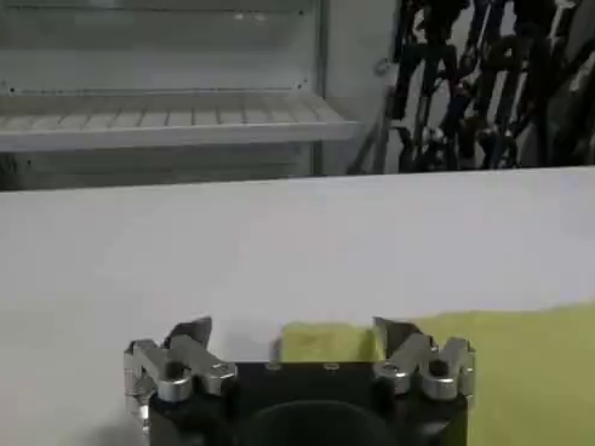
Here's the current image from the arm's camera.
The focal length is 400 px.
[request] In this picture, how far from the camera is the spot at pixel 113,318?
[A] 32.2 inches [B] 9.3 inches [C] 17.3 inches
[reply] B
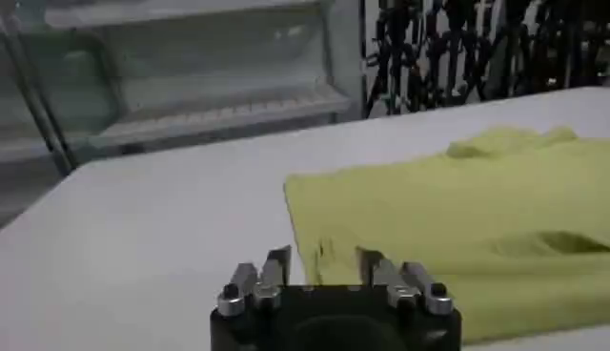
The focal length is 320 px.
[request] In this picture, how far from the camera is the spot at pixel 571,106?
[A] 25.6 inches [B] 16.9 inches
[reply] A
